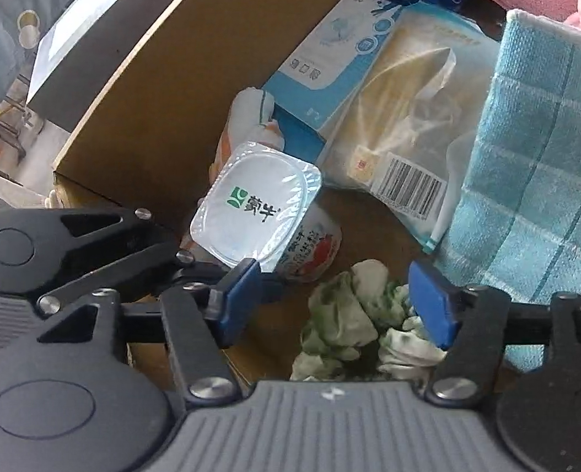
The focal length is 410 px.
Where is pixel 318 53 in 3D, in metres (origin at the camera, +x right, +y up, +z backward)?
(0.019, 0.133, -0.280)

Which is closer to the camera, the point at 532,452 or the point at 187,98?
the point at 532,452

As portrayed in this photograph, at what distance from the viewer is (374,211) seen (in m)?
0.24

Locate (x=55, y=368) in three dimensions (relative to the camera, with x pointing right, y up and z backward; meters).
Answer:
(-0.042, -0.025, -0.062)

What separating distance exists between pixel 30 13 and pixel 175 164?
2.15m

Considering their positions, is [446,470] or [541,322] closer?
[446,470]

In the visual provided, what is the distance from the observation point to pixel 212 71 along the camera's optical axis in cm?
26.5

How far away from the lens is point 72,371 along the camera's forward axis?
0.06 m

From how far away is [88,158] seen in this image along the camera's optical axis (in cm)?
24.9

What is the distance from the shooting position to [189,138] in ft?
0.93

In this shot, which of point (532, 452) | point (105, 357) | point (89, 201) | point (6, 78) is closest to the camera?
point (532, 452)

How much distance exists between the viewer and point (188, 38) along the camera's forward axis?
0.793ft

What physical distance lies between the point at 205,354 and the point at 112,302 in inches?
1.27

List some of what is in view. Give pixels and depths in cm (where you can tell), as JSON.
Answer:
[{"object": "cardboard box", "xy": [151, 55], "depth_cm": 23.5}, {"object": "mask box", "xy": [333, 60], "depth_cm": 27.0}, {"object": "blue checked towel", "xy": [554, 165]}, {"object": "yogurt cup", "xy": [261, 209]}, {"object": "barcode", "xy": [409, 184]}]

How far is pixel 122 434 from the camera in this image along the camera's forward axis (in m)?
0.05

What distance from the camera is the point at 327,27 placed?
0.28m

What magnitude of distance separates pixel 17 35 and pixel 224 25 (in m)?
2.19

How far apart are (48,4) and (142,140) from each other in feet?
7.01
